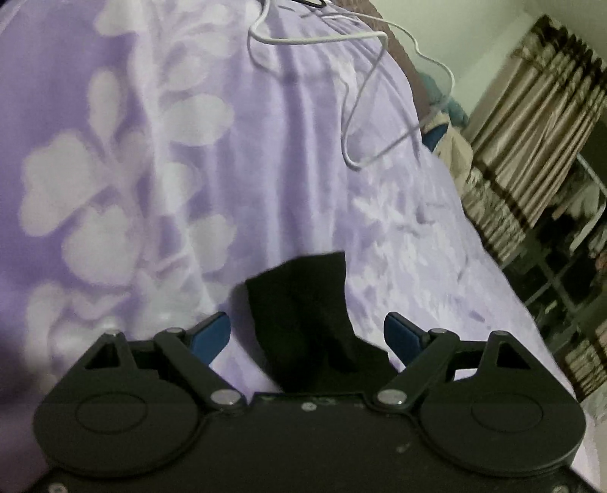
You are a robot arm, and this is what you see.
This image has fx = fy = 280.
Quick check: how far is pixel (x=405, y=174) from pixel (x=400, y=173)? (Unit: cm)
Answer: That's roughly 1.7 centimetres.
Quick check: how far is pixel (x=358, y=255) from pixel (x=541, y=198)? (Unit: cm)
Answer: That's roughly 191.6 centimetres.
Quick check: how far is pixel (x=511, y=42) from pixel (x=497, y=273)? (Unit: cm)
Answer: That's roughly 192.3 centimetres.
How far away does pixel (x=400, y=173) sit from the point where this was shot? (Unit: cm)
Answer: About 29.4 centimetres.
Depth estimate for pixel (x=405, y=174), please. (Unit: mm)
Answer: I'd estimate 307 millimetres.
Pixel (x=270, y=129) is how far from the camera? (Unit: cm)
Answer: It's about 14.5 centimetres away.
